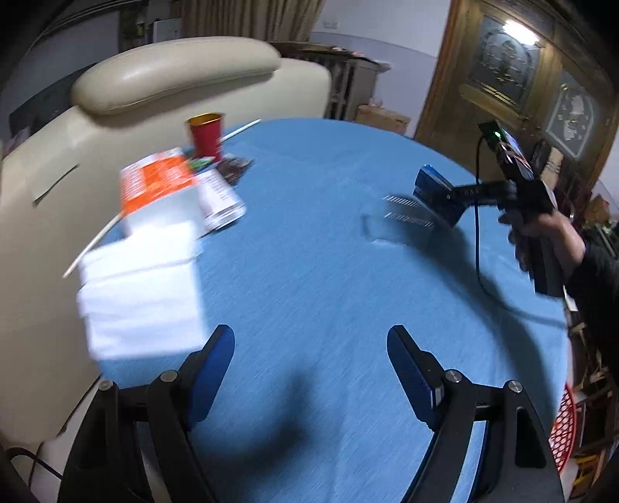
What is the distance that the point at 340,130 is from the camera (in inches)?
21.67

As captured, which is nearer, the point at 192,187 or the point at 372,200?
the point at 192,187

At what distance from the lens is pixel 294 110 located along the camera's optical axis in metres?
0.651

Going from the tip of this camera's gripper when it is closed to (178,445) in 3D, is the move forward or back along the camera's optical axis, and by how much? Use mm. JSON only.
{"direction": "back", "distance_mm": 89}

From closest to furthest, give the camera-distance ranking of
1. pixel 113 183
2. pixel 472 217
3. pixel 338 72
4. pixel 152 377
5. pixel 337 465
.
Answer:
pixel 337 465, pixel 152 377, pixel 113 183, pixel 472 217, pixel 338 72

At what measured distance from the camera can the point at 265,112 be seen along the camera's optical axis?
1.832 ft

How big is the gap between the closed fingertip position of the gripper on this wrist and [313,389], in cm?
7.4

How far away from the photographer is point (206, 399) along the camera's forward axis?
73 mm

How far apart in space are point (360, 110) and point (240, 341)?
7.393 feet

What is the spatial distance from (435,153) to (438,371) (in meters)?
0.708

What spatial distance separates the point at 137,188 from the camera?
0.194 m

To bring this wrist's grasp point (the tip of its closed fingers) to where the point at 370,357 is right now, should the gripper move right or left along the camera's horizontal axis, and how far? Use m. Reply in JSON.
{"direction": "right", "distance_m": 0.055}

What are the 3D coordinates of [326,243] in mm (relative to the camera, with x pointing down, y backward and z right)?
(-26, -274, 21)

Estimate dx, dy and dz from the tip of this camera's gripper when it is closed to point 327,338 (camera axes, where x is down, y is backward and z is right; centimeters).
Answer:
(2.9, -6.9, 1.6)

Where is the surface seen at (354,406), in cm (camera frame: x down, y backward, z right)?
(11.2, -16.3, 3.7)

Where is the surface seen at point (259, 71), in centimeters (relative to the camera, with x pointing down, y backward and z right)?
(-48.7, -43.7, -12.3)

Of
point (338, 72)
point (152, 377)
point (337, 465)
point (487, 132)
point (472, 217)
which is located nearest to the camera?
point (337, 465)

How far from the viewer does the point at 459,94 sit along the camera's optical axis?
1.529 m

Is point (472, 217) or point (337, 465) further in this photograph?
point (472, 217)

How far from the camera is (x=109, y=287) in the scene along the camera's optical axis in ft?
0.529

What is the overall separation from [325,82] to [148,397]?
0.986 m

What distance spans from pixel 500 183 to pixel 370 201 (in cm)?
19.7

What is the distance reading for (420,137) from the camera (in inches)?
80.80

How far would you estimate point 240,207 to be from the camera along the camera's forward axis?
267 millimetres

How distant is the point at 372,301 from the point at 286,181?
8.87 inches

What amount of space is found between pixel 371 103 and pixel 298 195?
90.23 inches

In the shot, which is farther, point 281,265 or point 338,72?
point 338,72
